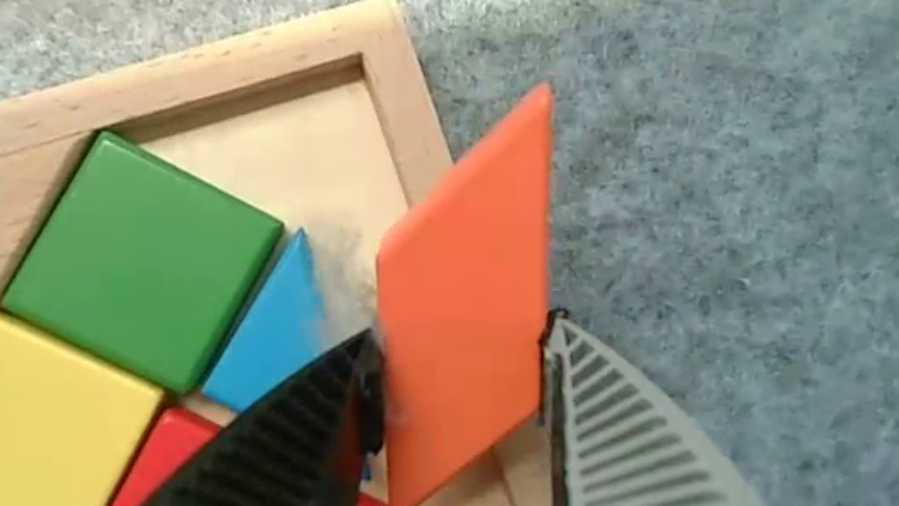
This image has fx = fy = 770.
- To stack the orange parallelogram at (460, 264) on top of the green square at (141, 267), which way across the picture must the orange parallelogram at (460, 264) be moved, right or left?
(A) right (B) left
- (B)
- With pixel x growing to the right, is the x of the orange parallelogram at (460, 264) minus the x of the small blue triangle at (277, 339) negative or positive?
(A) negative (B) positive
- (B)
